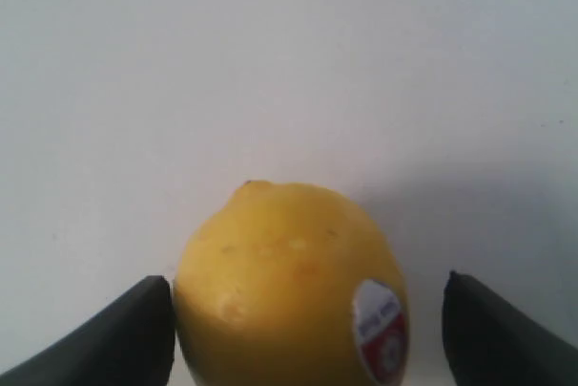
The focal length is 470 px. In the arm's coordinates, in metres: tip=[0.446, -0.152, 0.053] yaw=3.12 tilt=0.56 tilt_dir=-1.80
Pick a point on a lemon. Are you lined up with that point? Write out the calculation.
Lemon: pixel (285, 309)
Spot straight below the gripper: (310, 308)
Error right in the image ≈ -0.009 m
Error up in the image ≈ 0.002 m
Image right, in the arm's axes = (cos(yaw), sin(yaw)) = (cos(3.12), sin(3.12)) = (-1.000, 0.022)
Image up, in the arm's axes = (-sin(yaw), cos(yaw)) = (-0.022, -1.000)
Move = error right × image right + error up × image up = -0.009 × (-1.000, 0.022) + 0.002 × (-0.022, -1.000) = (0.009, -0.002) m
New position = tip + move = (0.446, -0.152) + (0.009, -0.002) = (0.455, -0.154) m
Distance to move = √(0.009² + (-0.002)²) = 0.009 m
Lined up (within 0.02 m)? 0.009 < 0.02, so yes
